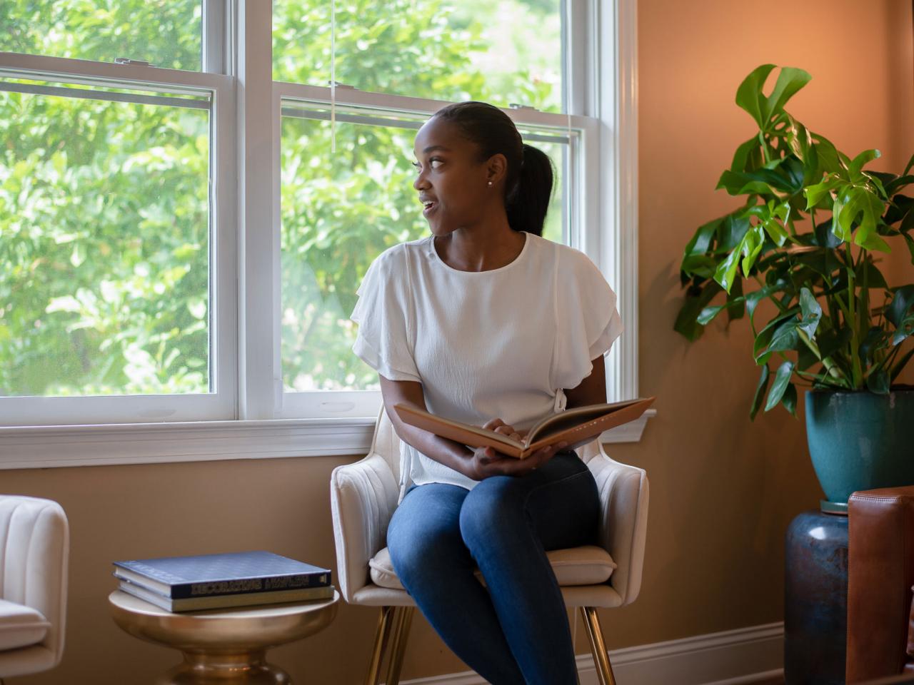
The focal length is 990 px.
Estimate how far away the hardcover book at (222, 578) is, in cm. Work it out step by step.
Edges: (131, 582), (326, 568)
Real size ≈ 31.7 cm
Size in the image = √((326 − 131)² + (582 − 568)²) = 196 px
Depth = focal length × real size ÷ size in the image = 990 × 31.7 ÷ 196 = 160.1 cm
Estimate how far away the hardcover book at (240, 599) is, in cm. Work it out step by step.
Edges: (118, 590), (333, 595)
Real size ≈ 34.1 cm
Size in the image = √((333 − 118)² + (595 − 590)²) = 215 px
Depth = focal length × real size ÷ size in the image = 990 × 34.1 ÷ 215 = 157.0 cm
